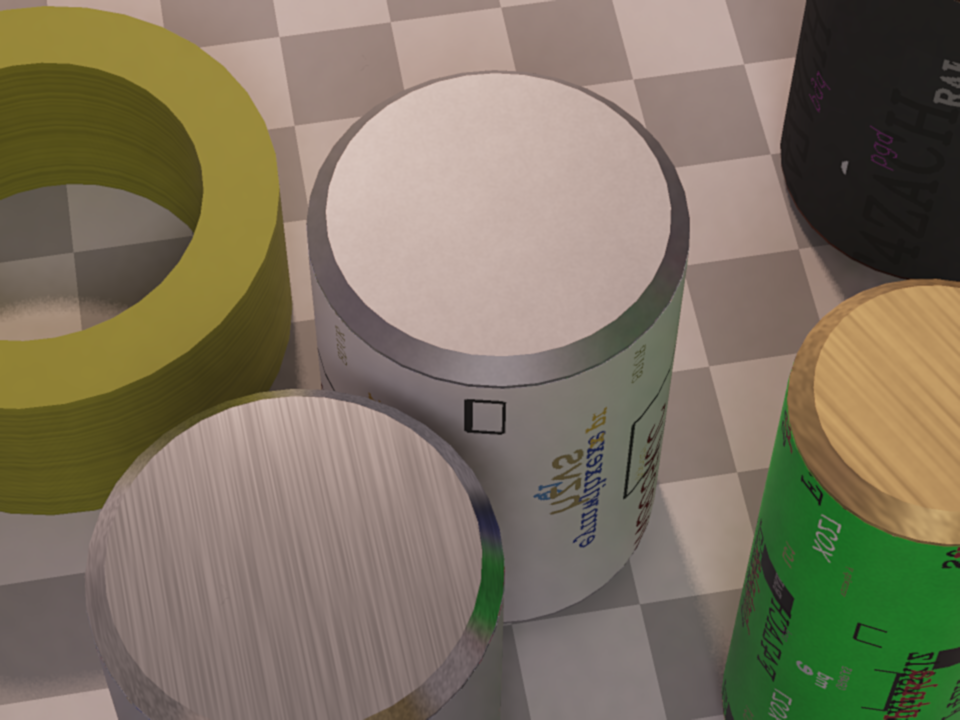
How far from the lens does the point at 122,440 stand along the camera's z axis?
0.53 meters

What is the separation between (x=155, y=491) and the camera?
42.9 cm

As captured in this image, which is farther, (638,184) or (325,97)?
(325,97)

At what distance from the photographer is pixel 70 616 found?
1.764ft

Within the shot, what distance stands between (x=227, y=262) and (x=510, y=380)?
10.7 cm

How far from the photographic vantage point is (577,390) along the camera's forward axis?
453mm

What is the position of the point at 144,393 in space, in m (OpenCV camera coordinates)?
(-0.072, 0.007, 0.519)

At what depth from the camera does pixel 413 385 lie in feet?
1.49

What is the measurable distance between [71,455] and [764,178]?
18.8 centimetres

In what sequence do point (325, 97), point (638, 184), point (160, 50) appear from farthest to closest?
point (325, 97), point (160, 50), point (638, 184)

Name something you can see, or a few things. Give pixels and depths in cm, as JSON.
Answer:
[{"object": "can", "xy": [512, 305], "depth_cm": 45.0}]

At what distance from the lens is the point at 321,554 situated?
423mm

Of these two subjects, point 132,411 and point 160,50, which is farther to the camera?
point 160,50

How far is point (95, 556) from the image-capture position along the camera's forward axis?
1.395ft

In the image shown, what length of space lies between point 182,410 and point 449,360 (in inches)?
4.24

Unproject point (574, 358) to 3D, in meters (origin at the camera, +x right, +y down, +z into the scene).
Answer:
(0.017, 0.000, 0.447)

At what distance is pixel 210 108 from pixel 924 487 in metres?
0.22

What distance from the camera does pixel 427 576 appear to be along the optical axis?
1.381 ft
